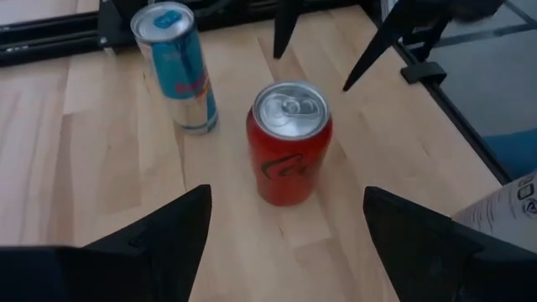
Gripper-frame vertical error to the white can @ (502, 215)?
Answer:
The up/down offset of the white can @ (502, 215) from the tool axis, in the end effector's frame, is 3.6 centimetres down.
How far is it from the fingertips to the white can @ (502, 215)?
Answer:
The white can @ (502, 215) sits 14.4 centimetres from the gripper's fingertips.
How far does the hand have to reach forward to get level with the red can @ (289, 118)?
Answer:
In the pointing direction, the distance still to close between the jaws and the red can @ (289, 118) is 9.0 centimetres.
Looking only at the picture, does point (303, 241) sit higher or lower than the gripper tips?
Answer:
In the picture, point (303, 241) appears lower than the gripper tips.
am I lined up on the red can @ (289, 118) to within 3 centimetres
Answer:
yes
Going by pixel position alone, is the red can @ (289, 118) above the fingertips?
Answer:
Yes.
